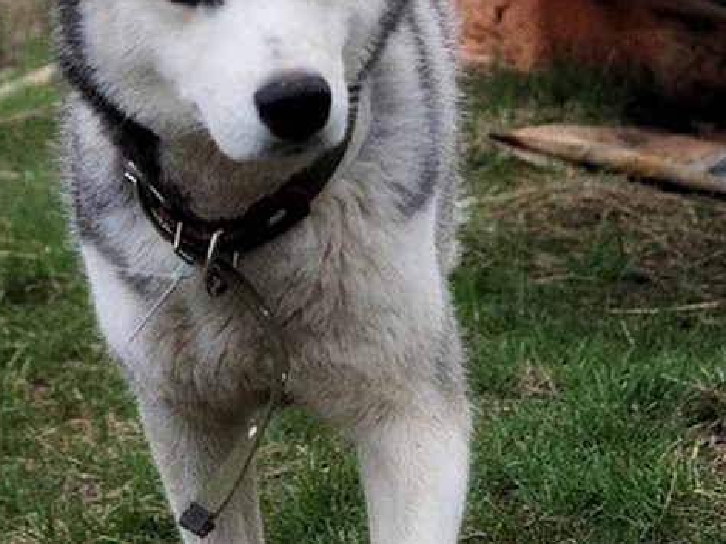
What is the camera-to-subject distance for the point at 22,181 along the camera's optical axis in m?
6.71

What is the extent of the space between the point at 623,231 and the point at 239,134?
3.54m

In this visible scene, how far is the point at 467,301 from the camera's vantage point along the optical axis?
5.69 m

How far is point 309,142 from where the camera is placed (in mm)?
2823

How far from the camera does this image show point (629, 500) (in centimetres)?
438

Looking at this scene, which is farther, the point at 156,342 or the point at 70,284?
the point at 70,284

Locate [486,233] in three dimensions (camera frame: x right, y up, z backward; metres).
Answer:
(0.41, 0.13, -6.20)

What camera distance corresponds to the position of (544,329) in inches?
216

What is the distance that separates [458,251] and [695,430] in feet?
3.02

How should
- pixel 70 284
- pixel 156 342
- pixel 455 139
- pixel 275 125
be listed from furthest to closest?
pixel 70 284
pixel 455 139
pixel 156 342
pixel 275 125

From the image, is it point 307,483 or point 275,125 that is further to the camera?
point 307,483

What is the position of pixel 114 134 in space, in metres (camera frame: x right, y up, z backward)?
(-0.43, 0.24, -3.25)

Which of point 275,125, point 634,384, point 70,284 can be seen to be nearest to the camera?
point 275,125

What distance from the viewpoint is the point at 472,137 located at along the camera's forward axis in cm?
696

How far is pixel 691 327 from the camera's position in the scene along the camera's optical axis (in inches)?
217

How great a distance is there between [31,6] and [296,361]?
683 centimetres

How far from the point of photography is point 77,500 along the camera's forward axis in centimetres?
463

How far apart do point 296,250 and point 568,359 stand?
2.15 meters

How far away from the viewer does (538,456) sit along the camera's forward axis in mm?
4584

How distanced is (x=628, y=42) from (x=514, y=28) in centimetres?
51

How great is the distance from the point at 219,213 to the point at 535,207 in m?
3.30

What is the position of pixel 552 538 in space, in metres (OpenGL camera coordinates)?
(0.43, -0.61, -4.32)

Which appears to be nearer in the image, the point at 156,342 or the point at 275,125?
the point at 275,125
